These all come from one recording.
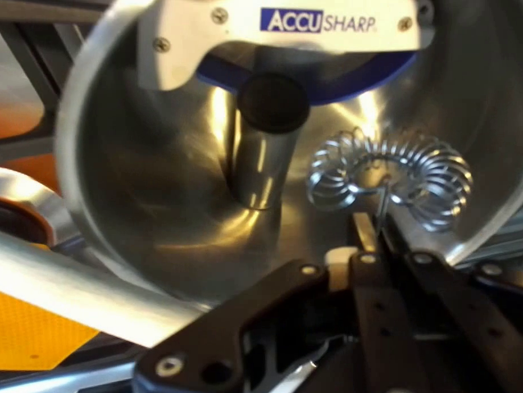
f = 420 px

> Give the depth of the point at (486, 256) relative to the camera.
Around 43.3 cm
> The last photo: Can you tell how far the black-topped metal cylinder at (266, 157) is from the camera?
Around 22.0 cm
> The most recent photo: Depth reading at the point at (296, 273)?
Around 11.7 cm
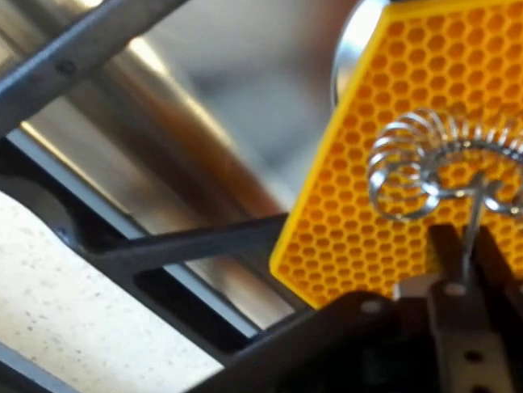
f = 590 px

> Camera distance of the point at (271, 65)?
Around 24.1 cm
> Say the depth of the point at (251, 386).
Around 9.8 cm
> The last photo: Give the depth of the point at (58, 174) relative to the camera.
Around 21.9 cm
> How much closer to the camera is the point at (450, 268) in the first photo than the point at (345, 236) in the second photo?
7.3 cm
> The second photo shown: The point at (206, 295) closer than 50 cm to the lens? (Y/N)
Y
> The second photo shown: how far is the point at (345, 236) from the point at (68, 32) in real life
Around 10.1 cm
